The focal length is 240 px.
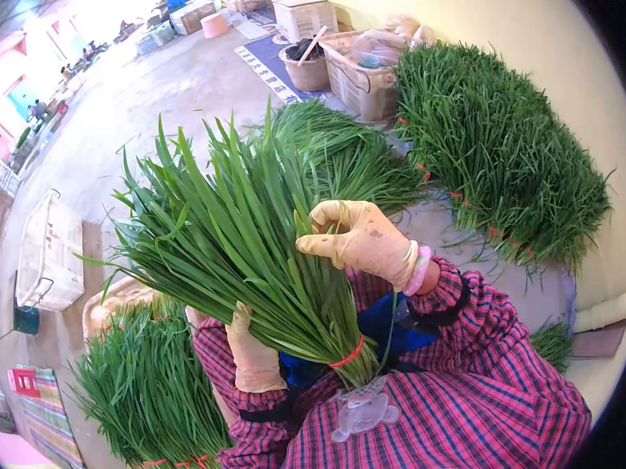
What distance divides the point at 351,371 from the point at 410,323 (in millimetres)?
131

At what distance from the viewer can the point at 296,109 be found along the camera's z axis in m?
0.937

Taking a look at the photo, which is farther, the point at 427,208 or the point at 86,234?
the point at 86,234

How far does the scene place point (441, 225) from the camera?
33.15 inches

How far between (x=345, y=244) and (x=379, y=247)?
0.114ft

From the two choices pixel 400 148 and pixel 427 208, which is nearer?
pixel 427 208

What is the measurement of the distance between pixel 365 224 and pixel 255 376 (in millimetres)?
245

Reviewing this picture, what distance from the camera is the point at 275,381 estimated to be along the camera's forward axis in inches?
11.83

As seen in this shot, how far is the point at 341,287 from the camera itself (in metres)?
0.315

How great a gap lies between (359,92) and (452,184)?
0.577 meters

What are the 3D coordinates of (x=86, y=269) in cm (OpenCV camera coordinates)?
(-152.2, 25.6, 107.7)

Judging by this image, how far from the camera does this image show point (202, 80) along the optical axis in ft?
4.995

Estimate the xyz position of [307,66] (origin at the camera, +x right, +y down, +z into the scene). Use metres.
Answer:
(0.002, -0.978, 1.162)

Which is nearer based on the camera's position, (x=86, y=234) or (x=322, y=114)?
(x=322, y=114)

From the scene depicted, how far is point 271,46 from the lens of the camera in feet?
5.204

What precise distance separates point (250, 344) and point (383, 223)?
220mm

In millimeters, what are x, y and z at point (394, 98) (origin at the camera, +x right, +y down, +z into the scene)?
(404, -630, 957)

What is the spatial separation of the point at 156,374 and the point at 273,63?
1879mm

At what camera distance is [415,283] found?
0.232 meters

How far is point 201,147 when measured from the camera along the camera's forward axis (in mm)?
1183

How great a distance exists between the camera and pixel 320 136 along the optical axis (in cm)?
87.6
